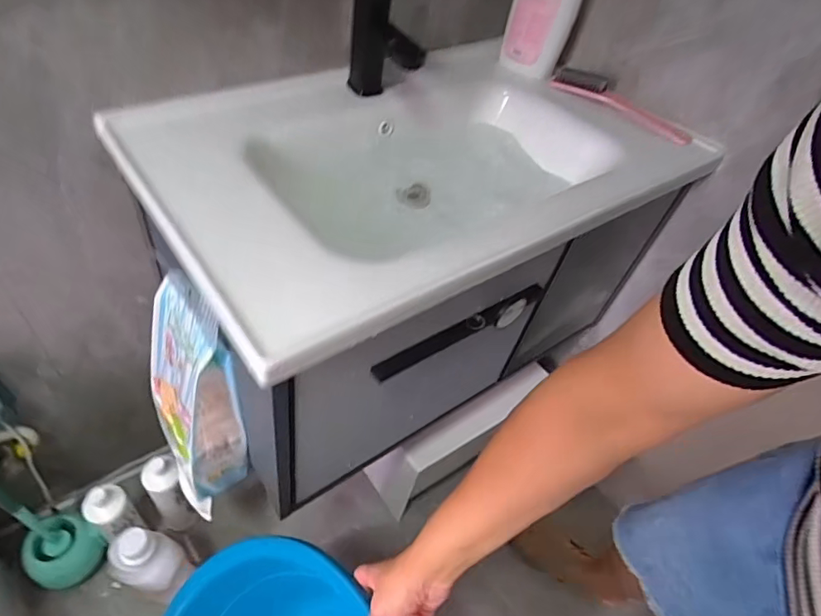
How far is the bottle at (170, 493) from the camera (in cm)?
102.3
